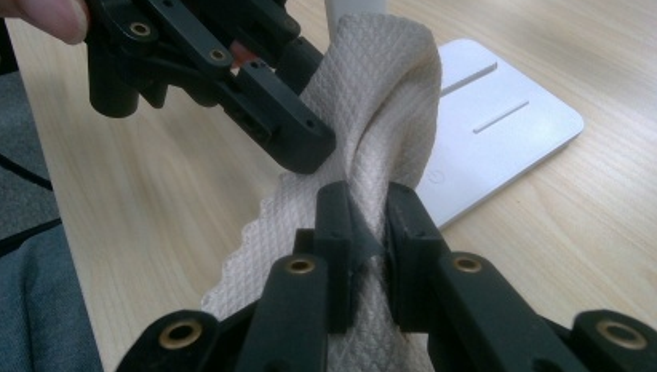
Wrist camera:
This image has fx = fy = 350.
The surface at 358,273 from the surface at 338,74, distance?
Answer: Close to 5.5 centimeters.
what is distance between the surface at 181,264 and the surface at 160,253
Answer: 1.5 centimeters
Let me know the depth of the surface at 302,192.
Answer: I'd say 12.4 centimeters.
